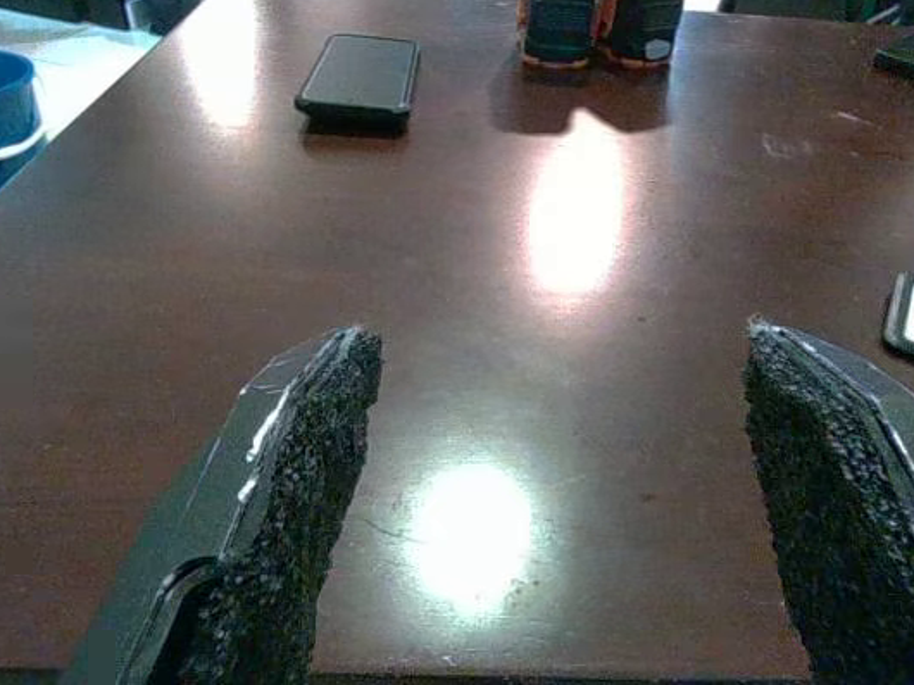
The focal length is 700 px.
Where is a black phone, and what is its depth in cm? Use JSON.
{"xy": [361, 80], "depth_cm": 48.5}
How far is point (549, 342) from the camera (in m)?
0.300
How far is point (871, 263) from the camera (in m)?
0.365
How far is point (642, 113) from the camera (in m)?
0.508
